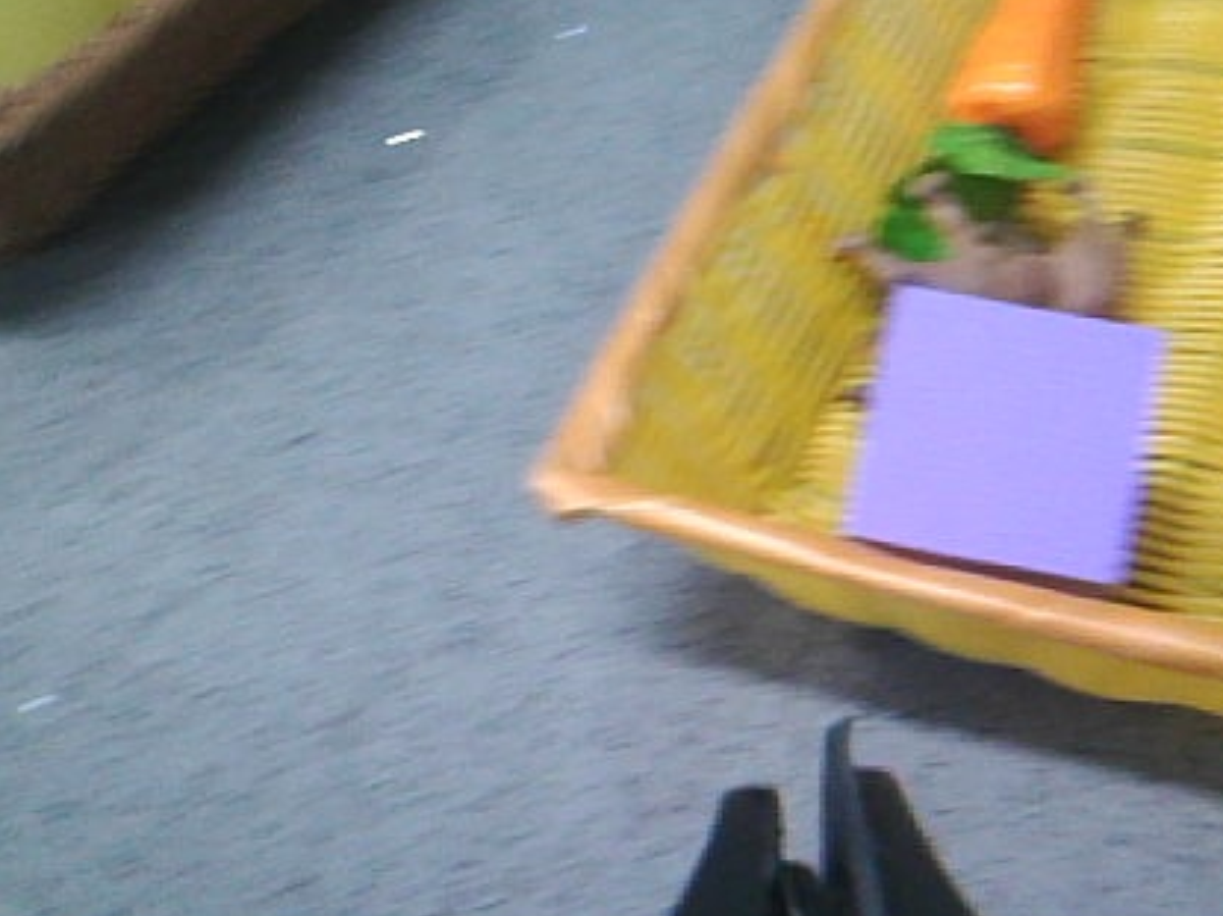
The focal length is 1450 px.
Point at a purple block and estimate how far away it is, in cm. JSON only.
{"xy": [1009, 413], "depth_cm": 31.6}
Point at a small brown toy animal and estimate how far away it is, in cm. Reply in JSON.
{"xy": [994, 263], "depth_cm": 40.4}
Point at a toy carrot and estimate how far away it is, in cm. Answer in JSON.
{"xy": [1015, 80], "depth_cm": 45.8}
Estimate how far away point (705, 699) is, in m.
0.36
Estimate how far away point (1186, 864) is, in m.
0.33
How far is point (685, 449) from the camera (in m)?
0.36
